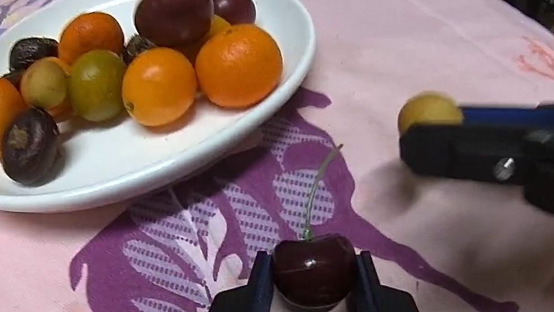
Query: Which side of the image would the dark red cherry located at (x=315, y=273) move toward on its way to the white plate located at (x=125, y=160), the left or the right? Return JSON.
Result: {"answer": "left"}
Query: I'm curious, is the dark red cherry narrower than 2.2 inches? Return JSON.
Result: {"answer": true}
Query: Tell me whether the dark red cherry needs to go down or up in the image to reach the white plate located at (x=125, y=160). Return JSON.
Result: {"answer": "up"}
